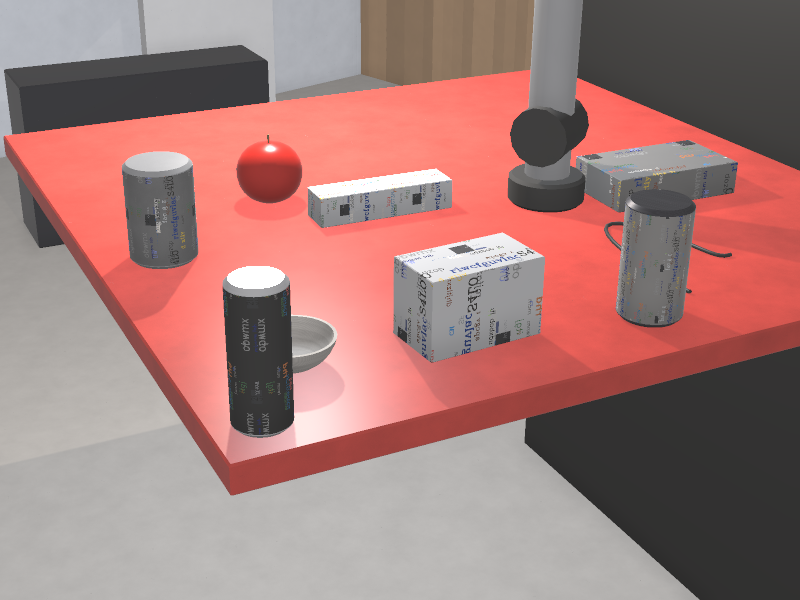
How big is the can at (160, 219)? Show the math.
Real span ≈ 12.4 cm
Opposite edges: (156, 152), (164, 268)
Span in the image = √((164 - 156)² + (268 - 152)²) = 116 px
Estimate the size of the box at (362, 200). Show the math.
Real span ≈ 17.5 cm
Opposite edges: (308, 208), (451, 188)
Span in the image = √((451 - 308)² + (208 - 188)²) = 144 px
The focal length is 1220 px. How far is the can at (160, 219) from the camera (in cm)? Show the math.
Depth = focal length · real span / span in the image = 1220 · 12.4 / 116 = 130.4 cm
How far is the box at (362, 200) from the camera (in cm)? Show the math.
Depth = focal length · real span / span in the image = 1220 · 17.5 / 144 = 148.3 cm
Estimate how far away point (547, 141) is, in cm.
143.4
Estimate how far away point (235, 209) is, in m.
1.47
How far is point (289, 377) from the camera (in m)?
0.99
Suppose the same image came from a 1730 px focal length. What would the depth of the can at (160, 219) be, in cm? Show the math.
Depth = focal length · real span / span in the image = 1730 · 12.4 / 116 = 184.9 cm
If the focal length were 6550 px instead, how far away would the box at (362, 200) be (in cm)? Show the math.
Depth = focal length · real span / span in the image = 6550 · 17.5 / 144 = 796.0 cm
